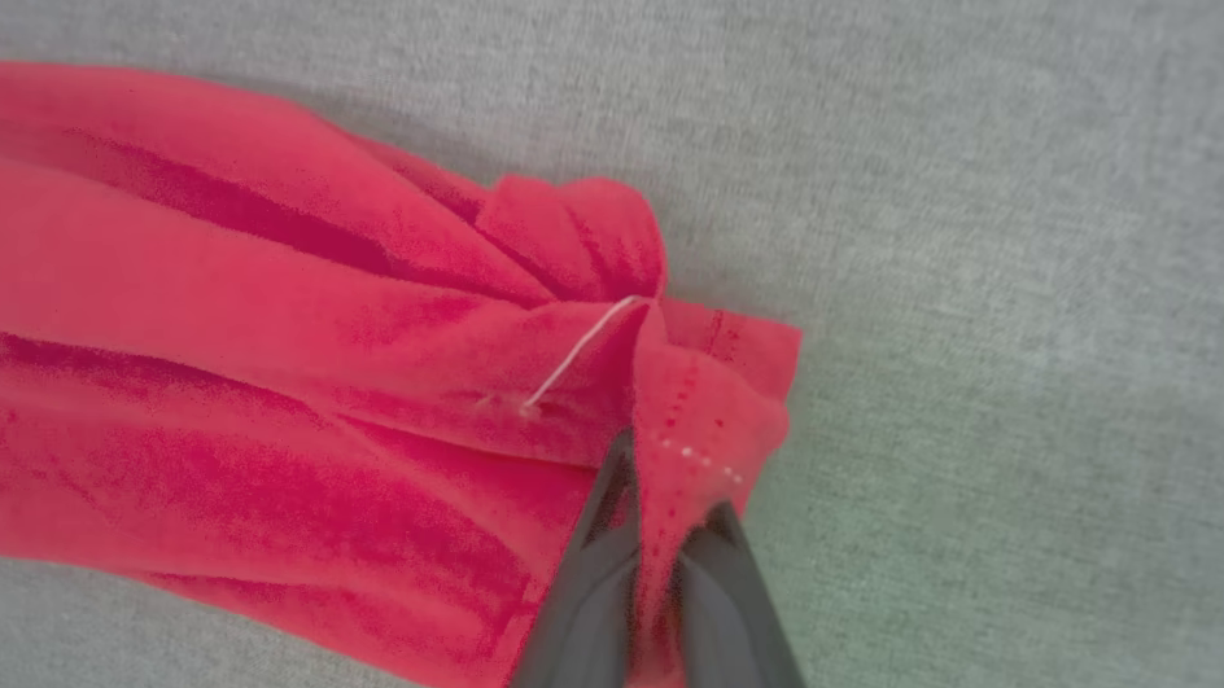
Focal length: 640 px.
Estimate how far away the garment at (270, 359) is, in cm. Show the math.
Physical span ≈ 11.4 cm
Edges: (211, 604), (329, 123)
Span in pixels = √((329 - 211)² + (604 - 123)²) = 495 px
Depth = focal length · physical span / span in pixels = 640 · 11.4 / 495 = 14.7 cm
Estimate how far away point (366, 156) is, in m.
0.132
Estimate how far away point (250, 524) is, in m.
0.141
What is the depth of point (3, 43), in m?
0.161
